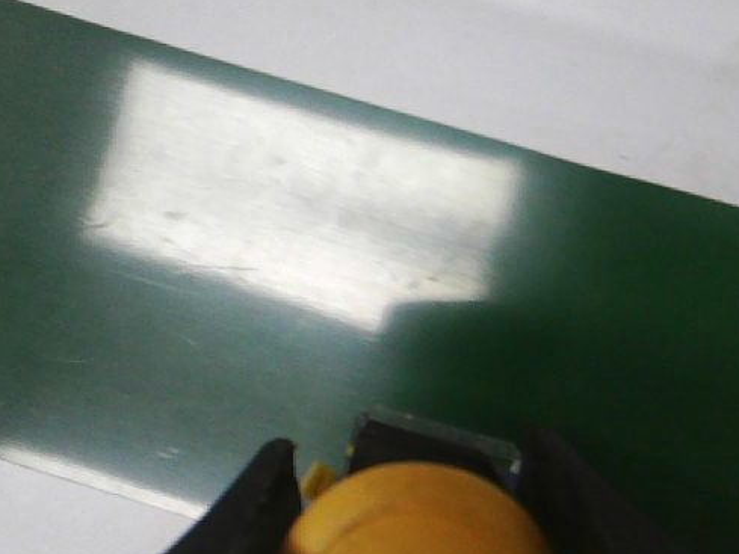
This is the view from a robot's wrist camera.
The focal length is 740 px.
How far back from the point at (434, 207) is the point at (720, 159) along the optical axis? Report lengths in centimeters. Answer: 6.2
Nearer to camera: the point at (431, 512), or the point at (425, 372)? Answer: point at (431, 512)
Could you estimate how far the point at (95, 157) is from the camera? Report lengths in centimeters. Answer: 25.7
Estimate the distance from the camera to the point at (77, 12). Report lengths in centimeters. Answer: 33.9
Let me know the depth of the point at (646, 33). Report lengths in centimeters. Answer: 31.2
